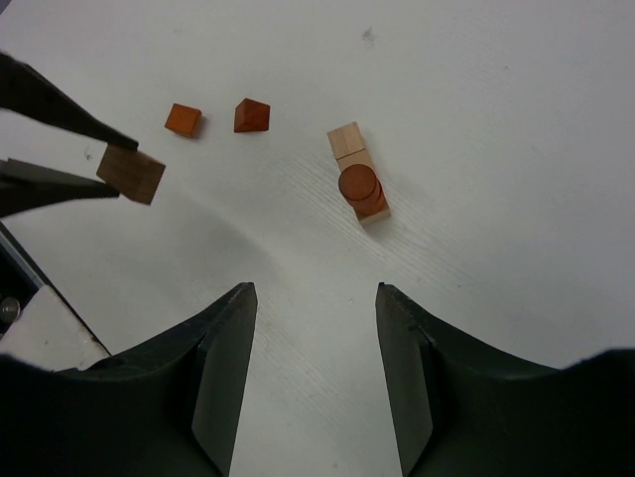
farther from lens, pixel x=372, y=372 or the reddish-brown wedge near x=253, y=116 = reddish-brown wedge near x=253, y=116
farther from lens, pixel x=465, y=456 or pixel x=263, y=206 = pixel x=263, y=206
farther from lens, pixel x=485, y=168 or pixel x=162, y=226 = pixel x=162, y=226
the orange cube near x=184, y=119 camera distance (millimetres) = 426
depth at pixel x=390, y=46 (millimetres) = 400
distance camera to pixel x=391, y=132 (millimetres) = 385
Euclidean the orange cube near x=184, y=119–pixel x=162, y=226 (millimetres) = 119
